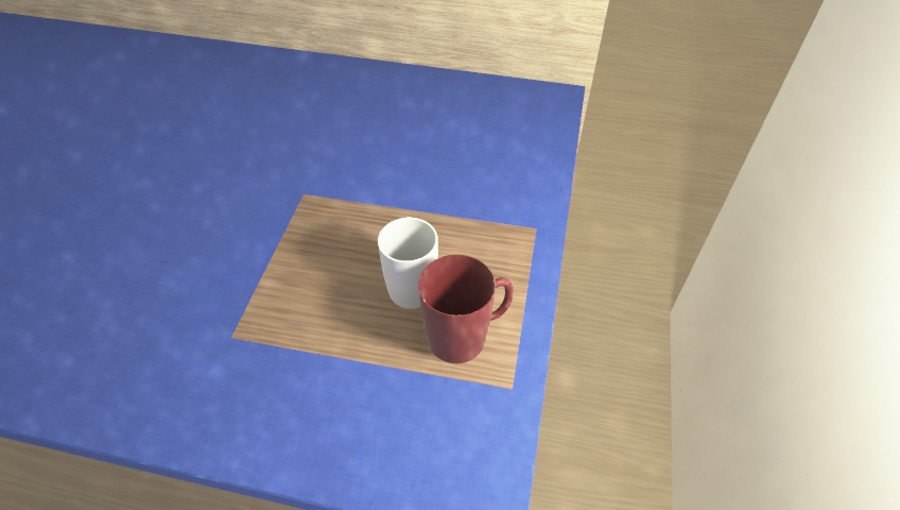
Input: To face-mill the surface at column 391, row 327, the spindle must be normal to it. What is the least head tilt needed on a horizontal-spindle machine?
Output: approx. 90 degrees
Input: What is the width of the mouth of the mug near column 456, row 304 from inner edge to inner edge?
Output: approx. 3.3 in
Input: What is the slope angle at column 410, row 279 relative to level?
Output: approx. 89 degrees
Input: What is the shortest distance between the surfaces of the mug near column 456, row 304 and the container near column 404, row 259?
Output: approx. 0.7 in
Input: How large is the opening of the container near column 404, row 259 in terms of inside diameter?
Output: approx. 2.6 in
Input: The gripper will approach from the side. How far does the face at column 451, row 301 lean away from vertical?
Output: approx. 5 degrees
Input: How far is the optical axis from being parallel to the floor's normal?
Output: approx. 40 degrees
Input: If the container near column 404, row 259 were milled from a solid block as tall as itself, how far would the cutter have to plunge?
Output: approx. 3.9 in
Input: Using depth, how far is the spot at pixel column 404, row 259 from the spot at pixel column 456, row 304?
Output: approx. 3.8 in
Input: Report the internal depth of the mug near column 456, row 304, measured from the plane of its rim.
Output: approx. 4.3 in
